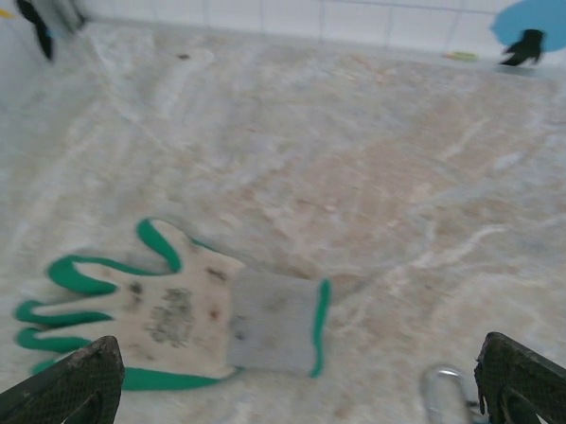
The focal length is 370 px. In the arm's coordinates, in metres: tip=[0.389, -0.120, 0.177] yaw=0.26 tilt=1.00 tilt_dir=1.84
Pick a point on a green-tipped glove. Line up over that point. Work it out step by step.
Green-tipped glove: pixel (205, 321)
Where the gripper would land: (303, 407)
Gap right in the picture ≈ -0.068 m
Gap up in the picture ≈ 0.055 m
Picture right, in the arm's axes = (cos(yaw), sin(yaw)) = (cos(0.26), sin(0.26)) = (0.966, 0.257)
Picture up, in the arm's axes = (-sin(yaw), cos(yaw)) = (-0.257, 0.966)
Move = gap right · picture right + gap up · picture up = -0.068 · (0.966, 0.257) + 0.055 · (-0.257, 0.966) = (-0.080, 0.036) m
Goal = tip + move = (0.389, -0.120) + (-0.080, 0.036) = (0.309, -0.084) m
Length of the move = √((-0.080)² + 0.036²) = 0.088 m
Lined up before the move (within 0.02 m)? 0.088 ≥ 0.02, so no
